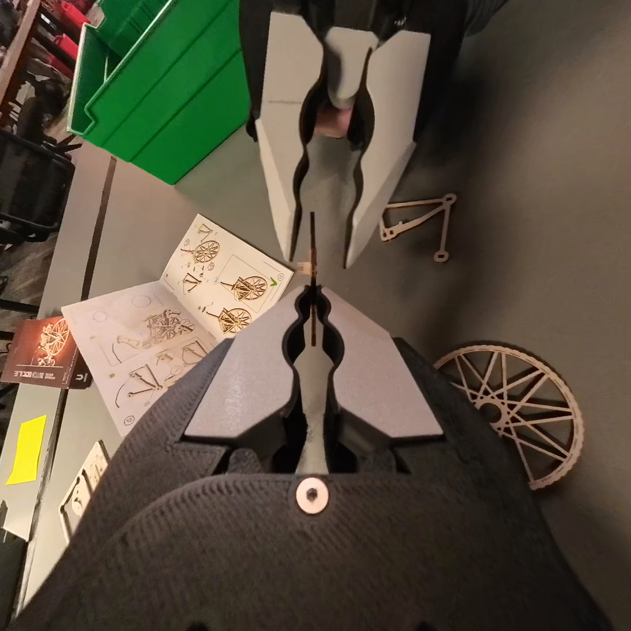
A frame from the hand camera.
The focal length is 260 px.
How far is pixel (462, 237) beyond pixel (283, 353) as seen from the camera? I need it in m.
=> 0.069
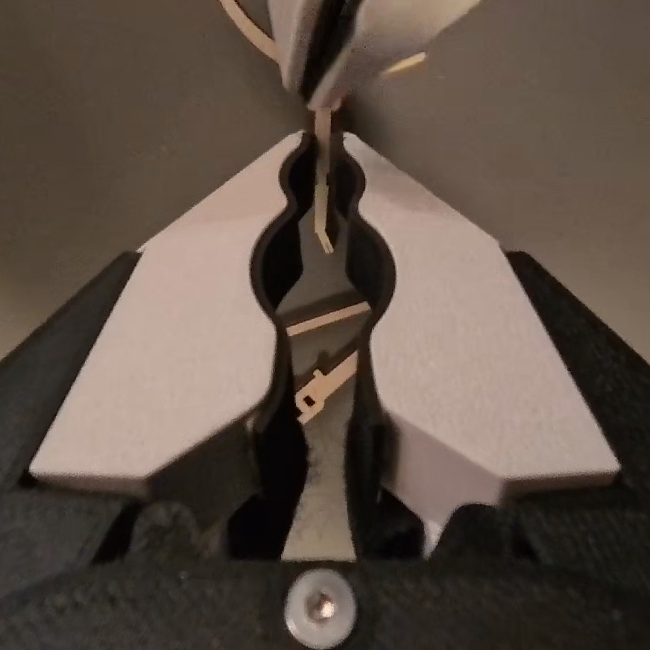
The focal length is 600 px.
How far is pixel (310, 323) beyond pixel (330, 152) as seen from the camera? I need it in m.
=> 0.028
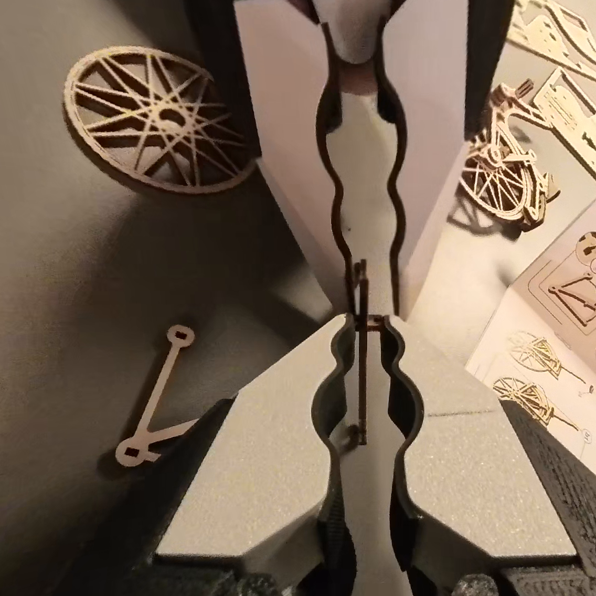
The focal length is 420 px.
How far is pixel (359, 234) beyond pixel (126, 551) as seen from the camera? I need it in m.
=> 0.128
